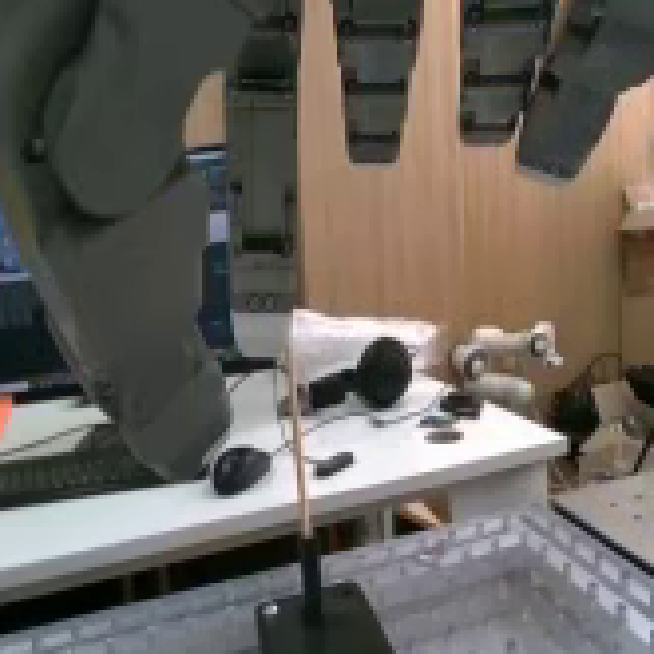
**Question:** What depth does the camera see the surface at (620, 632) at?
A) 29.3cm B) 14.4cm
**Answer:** A

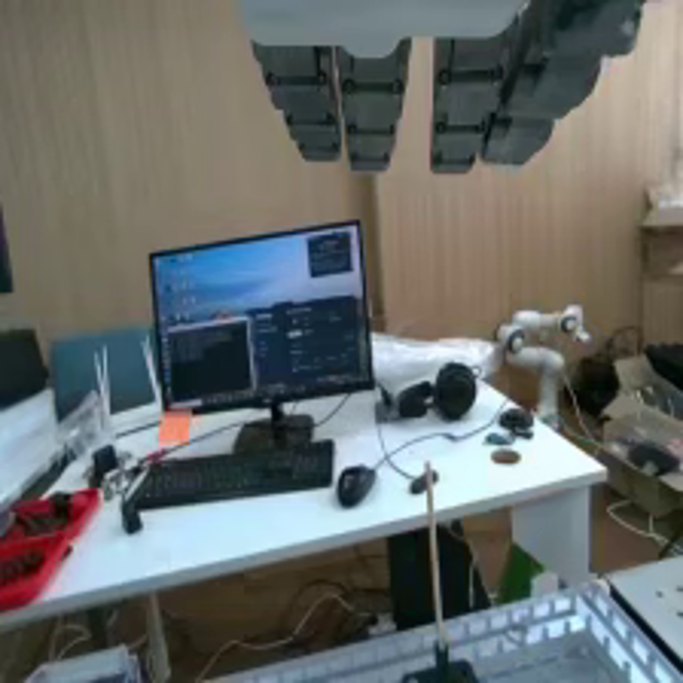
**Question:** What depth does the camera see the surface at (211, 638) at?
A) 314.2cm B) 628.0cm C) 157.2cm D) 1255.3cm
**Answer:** C

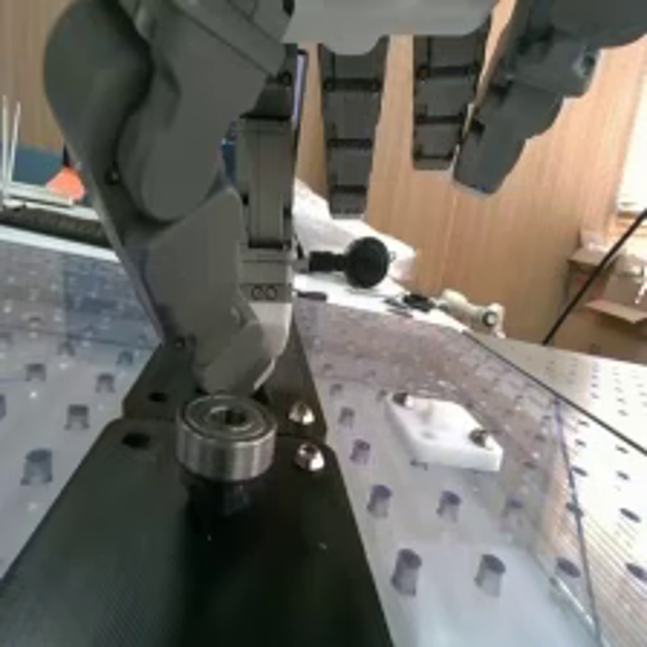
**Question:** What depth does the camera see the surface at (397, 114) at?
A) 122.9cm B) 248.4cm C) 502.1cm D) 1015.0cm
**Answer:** B

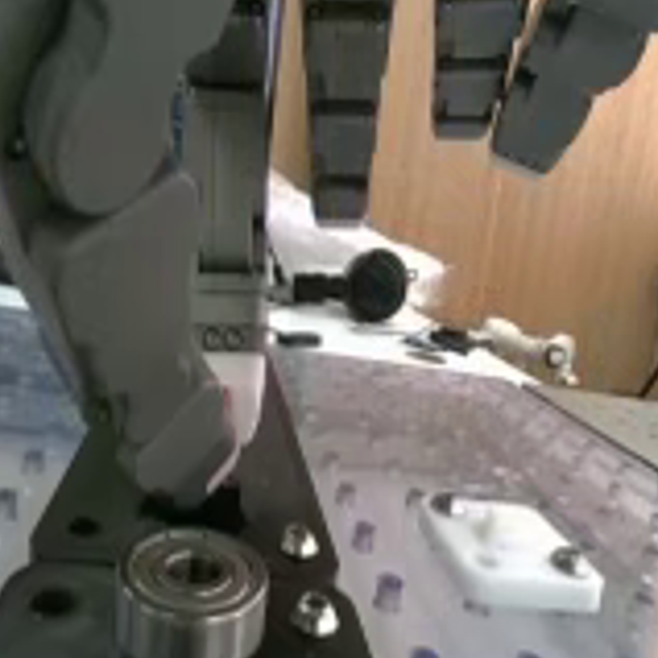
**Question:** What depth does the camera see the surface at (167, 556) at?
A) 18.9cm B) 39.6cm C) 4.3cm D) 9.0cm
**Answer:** D

